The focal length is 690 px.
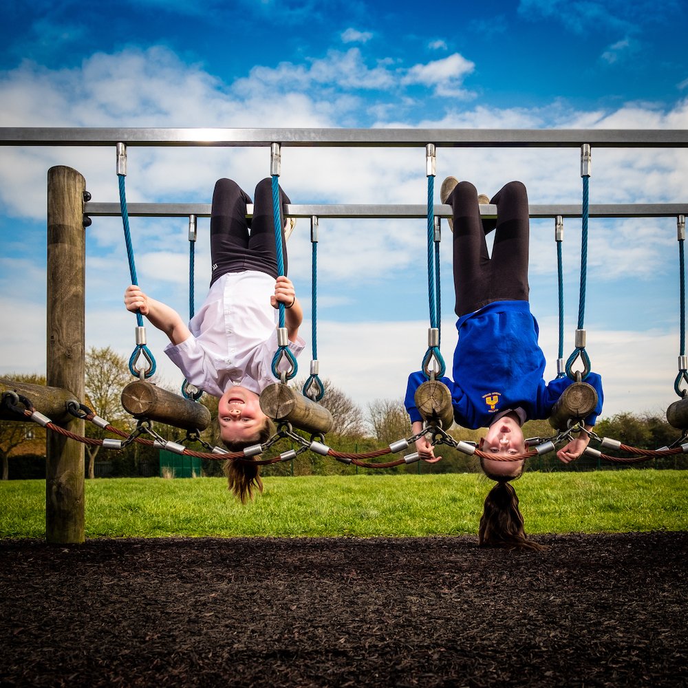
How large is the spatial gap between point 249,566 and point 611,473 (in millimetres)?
10230

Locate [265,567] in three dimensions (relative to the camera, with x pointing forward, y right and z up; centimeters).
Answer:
(489, -56, -158)

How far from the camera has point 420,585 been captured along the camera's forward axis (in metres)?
4.28

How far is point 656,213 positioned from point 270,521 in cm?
524

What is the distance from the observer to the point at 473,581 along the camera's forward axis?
4379 millimetres

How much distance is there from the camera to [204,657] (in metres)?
2.91

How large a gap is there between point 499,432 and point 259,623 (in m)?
1.90

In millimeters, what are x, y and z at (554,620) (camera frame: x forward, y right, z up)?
(3455, 1047, -1379)

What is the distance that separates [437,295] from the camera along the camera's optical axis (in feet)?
16.1

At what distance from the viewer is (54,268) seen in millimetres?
5355

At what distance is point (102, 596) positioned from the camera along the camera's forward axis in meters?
3.96

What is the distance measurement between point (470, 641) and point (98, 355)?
19762 mm

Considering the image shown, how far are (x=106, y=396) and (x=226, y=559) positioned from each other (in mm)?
17370

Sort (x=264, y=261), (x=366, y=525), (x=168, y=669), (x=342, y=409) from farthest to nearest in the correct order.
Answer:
(x=342, y=409) → (x=366, y=525) → (x=264, y=261) → (x=168, y=669)

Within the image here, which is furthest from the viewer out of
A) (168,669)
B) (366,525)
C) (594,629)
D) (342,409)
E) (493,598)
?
(342,409)

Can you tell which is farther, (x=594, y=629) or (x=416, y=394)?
(x=416, y=394)

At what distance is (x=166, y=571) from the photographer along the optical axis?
4.73 m

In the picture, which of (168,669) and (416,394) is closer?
(168,669)

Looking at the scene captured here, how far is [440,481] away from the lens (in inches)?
475

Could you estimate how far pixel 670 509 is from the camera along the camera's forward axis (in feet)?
28.5

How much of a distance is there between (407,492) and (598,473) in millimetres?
5128

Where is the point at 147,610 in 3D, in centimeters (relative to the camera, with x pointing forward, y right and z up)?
(364, -103, -140)
